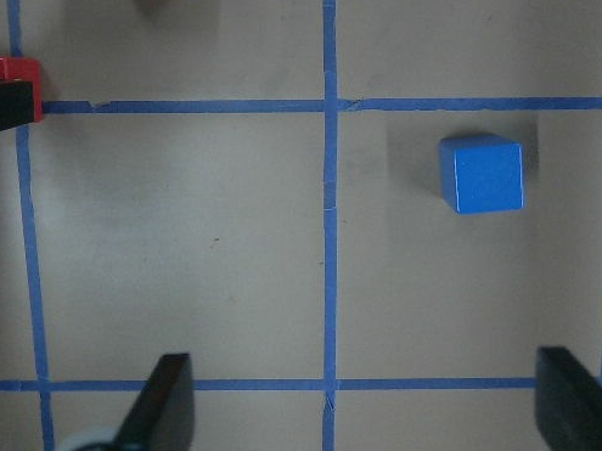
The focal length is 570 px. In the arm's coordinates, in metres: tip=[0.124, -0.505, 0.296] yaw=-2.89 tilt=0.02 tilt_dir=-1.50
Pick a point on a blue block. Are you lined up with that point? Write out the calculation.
Blue block: pixel (482, 172)
Where the gripper would land: (333, 197)
Error right in the picture ≈ 0.105 m
Error up in the picture ≈ 0.024 m
Picture right, in the arm's axes = (cos(yaw), sin(yaw)) = (cos(-2.89), sin(-2.89)) = (-0.969, -0.249)
Picture up, in the arm's axes = (-sin(yaw), cos(yaw)) = (0.249, -0.969)
Move = error right · picture right + error up · picture up = 0.105 · (-0.969, -0.249) + 0.024 · (0.249, -0.969) = (-0.096, -0.049) m
Goal = tip + move = (0.124, -0.505) + (-0.096, -0.049) = (0.028, -0.554) m
Distance to move = √((-0.096)² + (-0.049)²) = 0.108 m
Lined up (within 0.02 m)? 0.108 ≥ 0.02, so no
